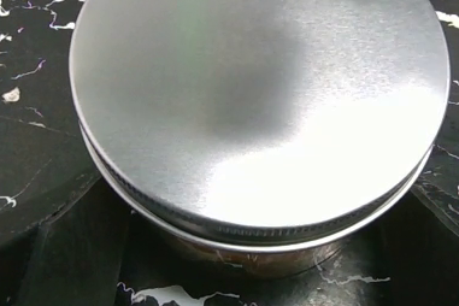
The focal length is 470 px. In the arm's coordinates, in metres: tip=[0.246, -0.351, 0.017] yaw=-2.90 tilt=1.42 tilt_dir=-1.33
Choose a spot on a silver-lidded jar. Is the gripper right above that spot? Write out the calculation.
Silver-lidded jar: at (259, 57)
Going straight down, the gripper lands at: (259, 171)
Gap right in the picture: about 0.002 m
Gap up in the picture: about -0.001 m
Picture right, in the arm's axes = (cos(yaw), sin(yaw)) = (cos(-2.90), sin(-2.90)) = (-0.971, -0.239)
Picture up, in the arm's axes = (-sin(yaw), cos(yaw)) = (0.239, -0.971)
Move = gap right * picture right + gap up * picture up = 0.002 * (-0.971, -0.239) + (-0.001) * (0.239, -0.971) = (-0.002, 0.000) m
Goal = tip + move = (0.246, -0.351) + (-0.002, 0.000) = (0.244, -0.351) m
Distance to move = sqrt((-0.002)^2 + 0.000^2) = 0.002 m
Lined up (within 0.02 m)? 0.002 < 0.02, so yes
